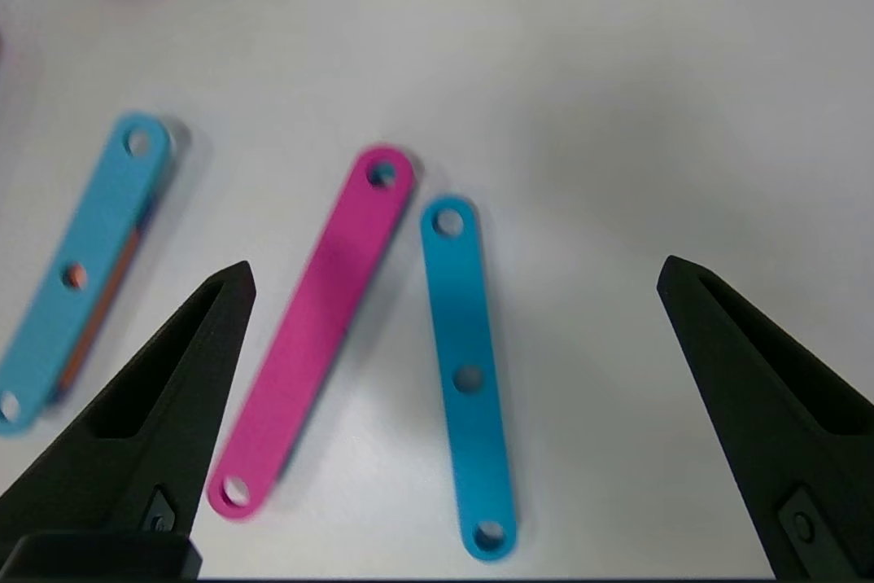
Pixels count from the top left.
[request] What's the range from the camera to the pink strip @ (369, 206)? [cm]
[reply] That's 16.6 centimeters.
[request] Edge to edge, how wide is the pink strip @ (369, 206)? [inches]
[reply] Around 0.8 inches across.
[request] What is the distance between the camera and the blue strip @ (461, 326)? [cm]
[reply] The blue strip @ (461, 326) sits about 16.8 centimeters away.
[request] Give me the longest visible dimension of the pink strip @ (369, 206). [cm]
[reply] Roughly 12.9 centimeters at its longest.
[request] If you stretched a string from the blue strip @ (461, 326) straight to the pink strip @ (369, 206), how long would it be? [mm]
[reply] About 47 millimeters, straight-line.
